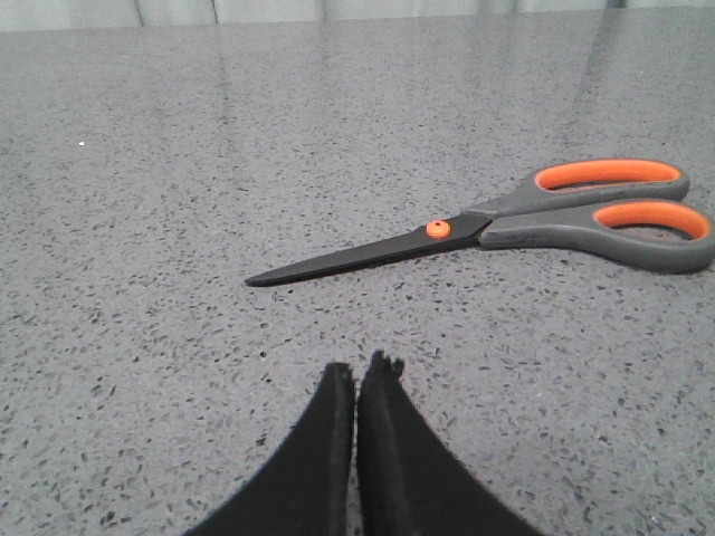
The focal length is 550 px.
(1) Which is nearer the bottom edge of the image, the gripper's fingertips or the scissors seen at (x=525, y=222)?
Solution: The gripper's fingertips.
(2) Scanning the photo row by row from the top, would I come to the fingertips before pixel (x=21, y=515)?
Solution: Yes.
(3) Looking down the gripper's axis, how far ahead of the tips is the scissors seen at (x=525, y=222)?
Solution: 12.0 centimetres.
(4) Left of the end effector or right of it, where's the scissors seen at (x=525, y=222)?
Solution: Right.
